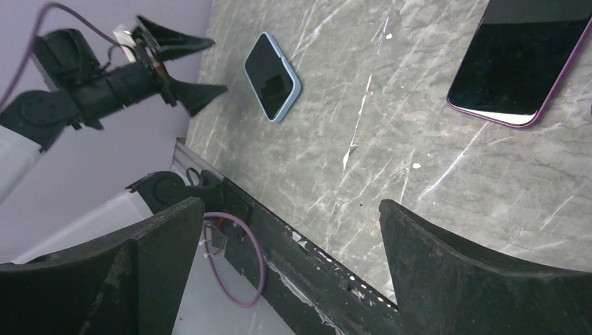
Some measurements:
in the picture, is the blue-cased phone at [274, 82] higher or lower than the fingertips higher
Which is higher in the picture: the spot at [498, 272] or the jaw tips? the jaw tips
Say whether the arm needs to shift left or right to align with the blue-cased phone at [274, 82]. left
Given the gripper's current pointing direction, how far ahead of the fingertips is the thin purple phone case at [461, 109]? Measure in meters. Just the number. 0.119
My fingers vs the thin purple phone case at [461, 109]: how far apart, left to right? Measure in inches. right by 5.5
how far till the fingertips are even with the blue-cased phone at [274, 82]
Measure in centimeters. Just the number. 30.5
